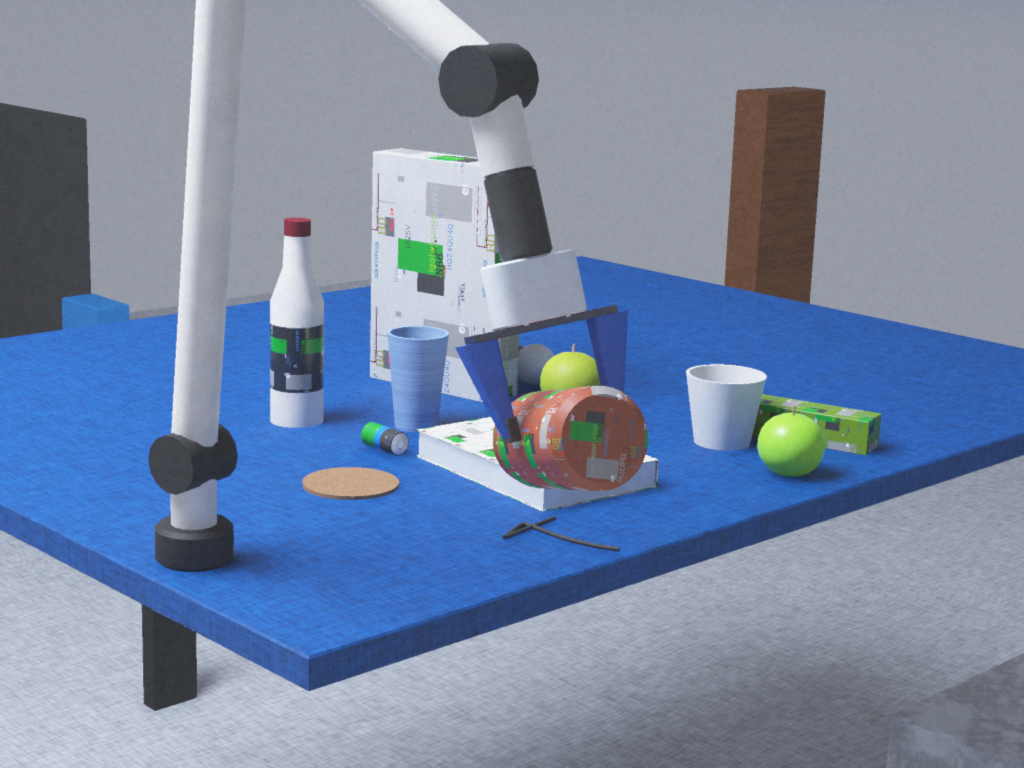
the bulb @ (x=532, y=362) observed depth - 2.2 metres
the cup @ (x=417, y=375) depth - 2.0 metres
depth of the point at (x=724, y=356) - 2.4 metres
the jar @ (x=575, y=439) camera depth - 1.3 metres
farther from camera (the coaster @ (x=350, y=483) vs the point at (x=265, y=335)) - the point at (x=265, y=335)
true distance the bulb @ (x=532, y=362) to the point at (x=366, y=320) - 0.4 metres
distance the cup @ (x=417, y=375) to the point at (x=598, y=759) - 1.5 metres
